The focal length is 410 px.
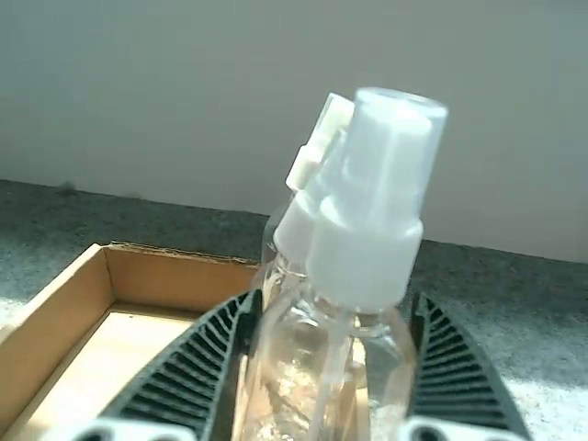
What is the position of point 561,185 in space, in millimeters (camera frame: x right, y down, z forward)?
(209, -29, 338)

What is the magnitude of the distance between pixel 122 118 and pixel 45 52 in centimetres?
7.6

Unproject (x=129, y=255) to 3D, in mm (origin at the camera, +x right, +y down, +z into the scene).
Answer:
(-103, 20, 244)

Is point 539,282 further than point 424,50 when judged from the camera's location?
Yes

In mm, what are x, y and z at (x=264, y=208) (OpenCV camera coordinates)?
(-37, -12, 377)

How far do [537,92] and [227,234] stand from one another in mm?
262

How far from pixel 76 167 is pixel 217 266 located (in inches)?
8.56

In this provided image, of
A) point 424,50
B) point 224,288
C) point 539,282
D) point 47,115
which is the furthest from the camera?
point 47,115

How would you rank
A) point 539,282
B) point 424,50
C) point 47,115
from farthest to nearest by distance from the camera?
point 47,115 → point 539,282 → point 424,50

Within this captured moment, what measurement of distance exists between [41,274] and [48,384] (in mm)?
102

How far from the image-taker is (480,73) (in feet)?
1.007

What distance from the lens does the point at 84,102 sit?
1.145ft

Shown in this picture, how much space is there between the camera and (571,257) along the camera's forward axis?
0.366m

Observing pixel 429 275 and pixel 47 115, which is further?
pixel 47 115

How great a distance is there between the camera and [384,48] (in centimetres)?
30.6

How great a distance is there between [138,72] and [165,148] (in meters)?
0.064

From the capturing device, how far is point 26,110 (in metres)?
0.357

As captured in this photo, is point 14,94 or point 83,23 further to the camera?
point 14,94

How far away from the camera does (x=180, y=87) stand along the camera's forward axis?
33.5 centimetres

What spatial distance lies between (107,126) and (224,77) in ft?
0.375

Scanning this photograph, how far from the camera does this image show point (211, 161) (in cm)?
36.1

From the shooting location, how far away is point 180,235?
1.096 ft

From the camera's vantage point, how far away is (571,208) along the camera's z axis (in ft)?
1.136
